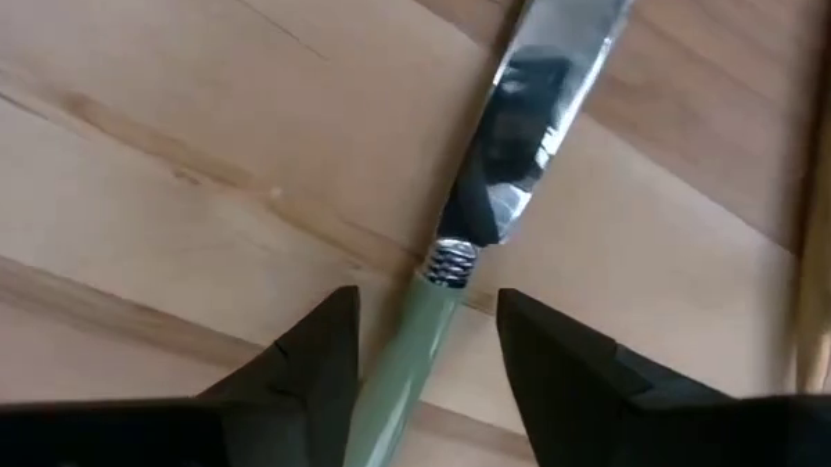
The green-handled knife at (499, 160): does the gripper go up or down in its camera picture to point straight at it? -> Needs to go up.
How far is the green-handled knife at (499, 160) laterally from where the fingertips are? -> 1.0 centimeters right to line up with the green-handled knife at (499, 160).
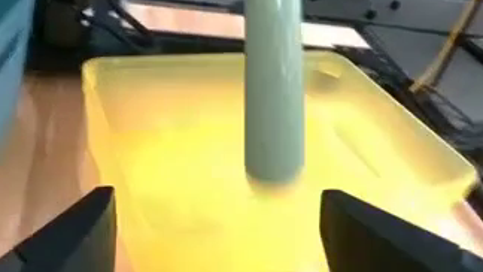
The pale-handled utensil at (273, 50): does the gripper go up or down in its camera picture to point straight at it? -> Needs to go up.
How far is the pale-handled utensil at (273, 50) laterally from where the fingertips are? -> 1.4 centimeters right to line up with the pale-handled utensil at (273, 50).
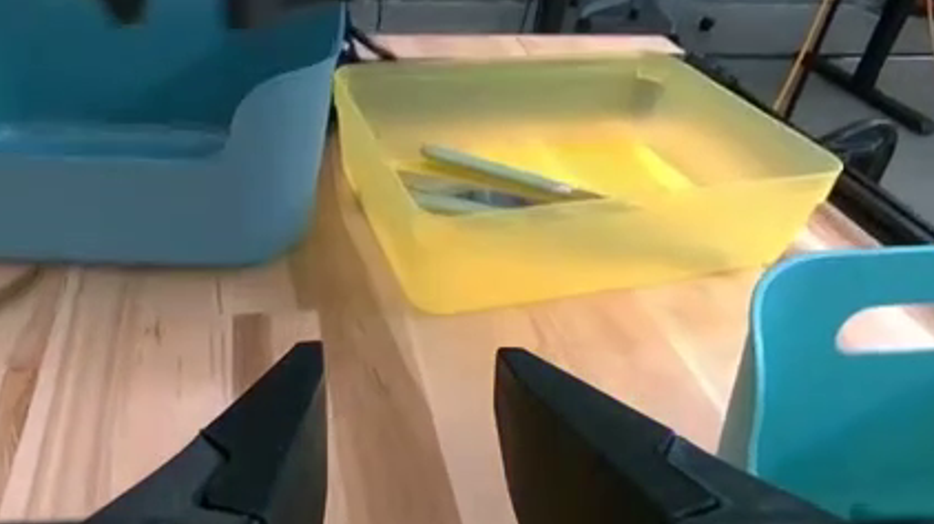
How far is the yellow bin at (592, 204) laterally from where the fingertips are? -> 10.2 centimeters right to line up with the yellow bin at (592, 204).
